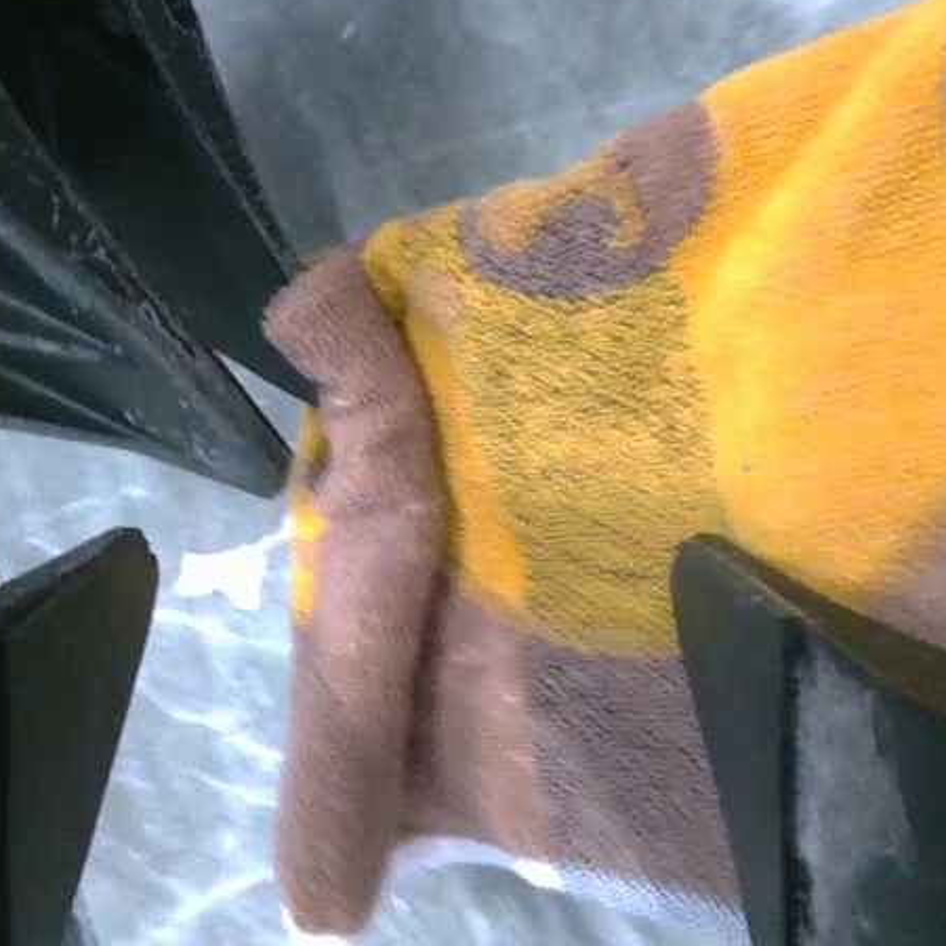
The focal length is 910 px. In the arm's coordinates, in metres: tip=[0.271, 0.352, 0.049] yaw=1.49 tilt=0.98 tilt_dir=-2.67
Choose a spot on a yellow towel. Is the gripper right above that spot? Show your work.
Yellow towel: at (892, 331)
Going straight down, the gripper lands at: (490, 531)
Gap right in the picture ≈ 0.067 m
Gap up in the picture ≈ 0.036 m
Picture right, in the arm's axes = (cos(yaw), sin(yaw)) = (cos(1.49), sin(1.49)) = (0.081, 0.997)
Picture up, in the arm's axes = (-sin(yaw), cos(yaw)) = (-0.997, 0.081)
Move = gap right × picture right + gap up × picture up = 0.067 × (0.081, 0.997) + 0.036 × (-0.997, 0.081) = (-0.030, 0.070) m
Target = tip + move = (0.271, 0.352) + (-0.030, 0.070) = (0.241, 0.422) m
Distance to move = √((-0.030)² + 0.070²) = 0.076 m
Lined up (within 0.02 m)? 0.076 ≥ 0.02, so no
